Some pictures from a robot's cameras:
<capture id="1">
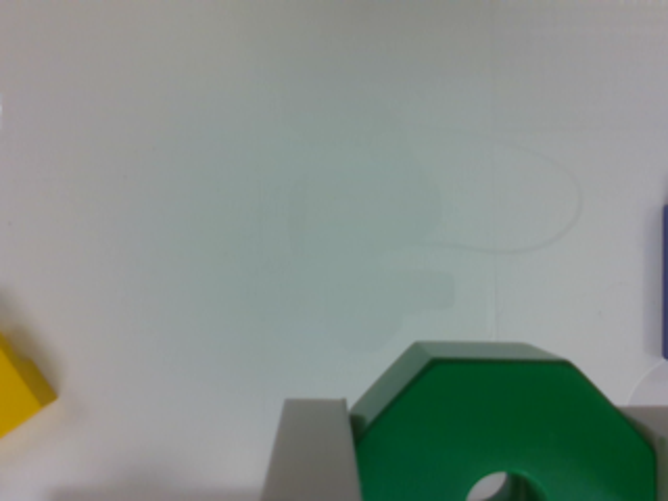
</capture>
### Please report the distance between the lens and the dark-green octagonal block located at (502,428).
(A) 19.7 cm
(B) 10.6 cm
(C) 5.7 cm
B

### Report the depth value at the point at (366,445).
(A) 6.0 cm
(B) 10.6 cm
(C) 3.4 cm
B

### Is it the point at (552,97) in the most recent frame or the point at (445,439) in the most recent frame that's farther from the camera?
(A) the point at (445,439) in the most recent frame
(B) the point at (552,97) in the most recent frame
B

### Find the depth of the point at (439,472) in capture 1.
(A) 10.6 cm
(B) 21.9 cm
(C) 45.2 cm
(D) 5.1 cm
A

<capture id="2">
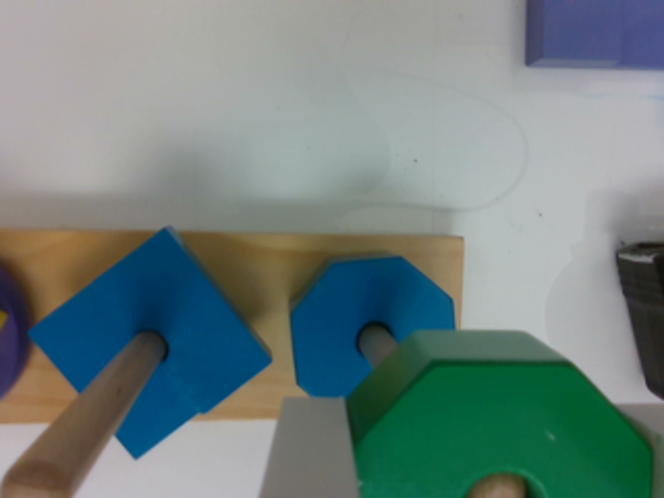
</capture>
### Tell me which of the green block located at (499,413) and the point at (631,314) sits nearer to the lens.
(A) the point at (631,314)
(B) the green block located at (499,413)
B

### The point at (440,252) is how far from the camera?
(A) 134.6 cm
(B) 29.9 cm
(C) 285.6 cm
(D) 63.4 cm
B

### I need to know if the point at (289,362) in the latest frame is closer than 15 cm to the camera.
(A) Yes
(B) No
B

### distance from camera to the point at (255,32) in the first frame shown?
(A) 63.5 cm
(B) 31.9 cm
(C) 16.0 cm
B

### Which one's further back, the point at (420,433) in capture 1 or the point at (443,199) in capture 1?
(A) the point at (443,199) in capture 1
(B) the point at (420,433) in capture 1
A

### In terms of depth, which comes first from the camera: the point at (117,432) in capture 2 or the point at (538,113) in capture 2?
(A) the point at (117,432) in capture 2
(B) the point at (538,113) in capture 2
A

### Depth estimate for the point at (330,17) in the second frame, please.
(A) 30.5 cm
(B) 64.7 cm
A

